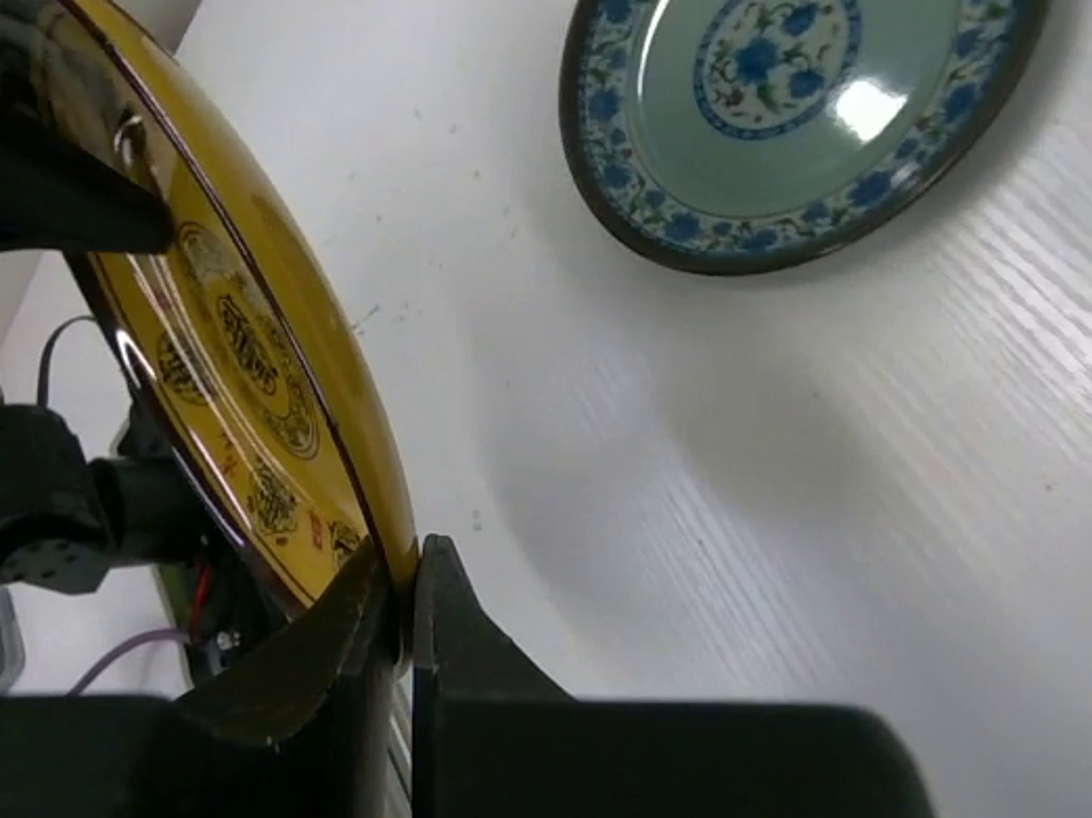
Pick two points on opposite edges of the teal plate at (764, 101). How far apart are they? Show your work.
Real span ≈ 14.0 cm
Edges: (561, 111), (996, 111)
Span in pixels = 996 - 561 = 435 px
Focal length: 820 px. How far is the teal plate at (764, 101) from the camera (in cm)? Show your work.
Depth = focal length * real span / span in pixels = 820 * 14.0 / 435 = 26.4 cm
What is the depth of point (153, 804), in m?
0.035
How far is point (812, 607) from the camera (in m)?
0.253
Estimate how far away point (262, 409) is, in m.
0.183
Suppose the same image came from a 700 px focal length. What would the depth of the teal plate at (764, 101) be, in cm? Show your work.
Depth = focal length * real span / span in pixels = 700 * 14.0 / 435 = 22.5 cm
